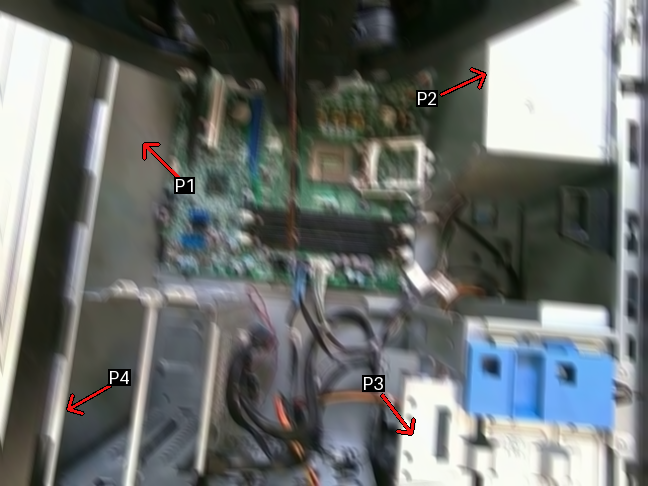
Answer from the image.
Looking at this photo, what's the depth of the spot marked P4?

25.8 centimetres

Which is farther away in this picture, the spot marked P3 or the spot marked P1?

the spot marked P1

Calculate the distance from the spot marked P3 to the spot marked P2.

22.8 centimetres

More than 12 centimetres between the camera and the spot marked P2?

yes

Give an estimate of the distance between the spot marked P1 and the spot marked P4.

20.8 centimetres

